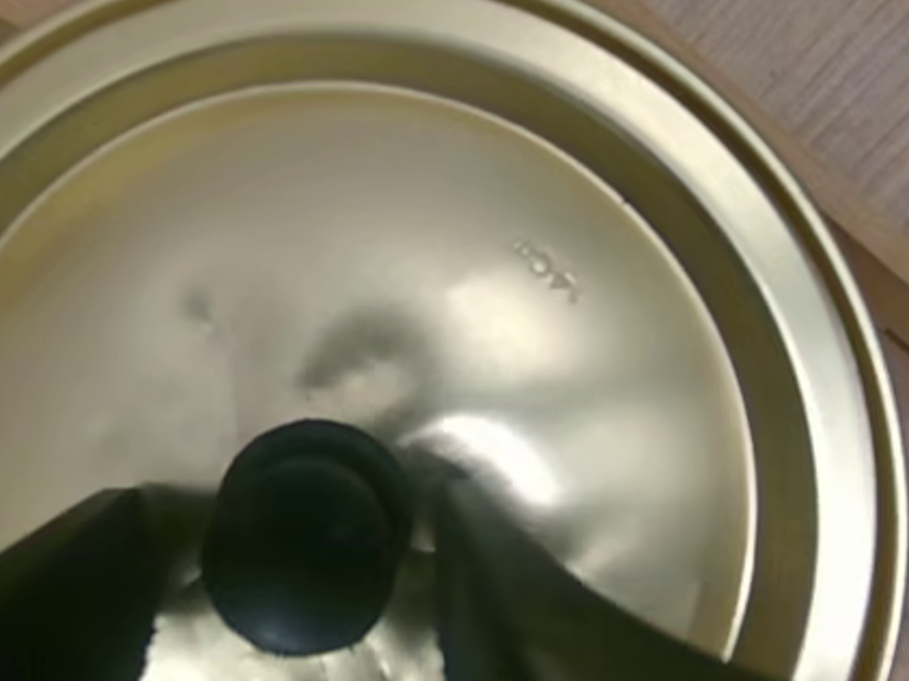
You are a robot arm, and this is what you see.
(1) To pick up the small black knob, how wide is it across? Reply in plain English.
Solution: I'd put it at 2.5 centimeters.
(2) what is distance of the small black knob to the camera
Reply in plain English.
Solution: Close to 10.8 centimeters.
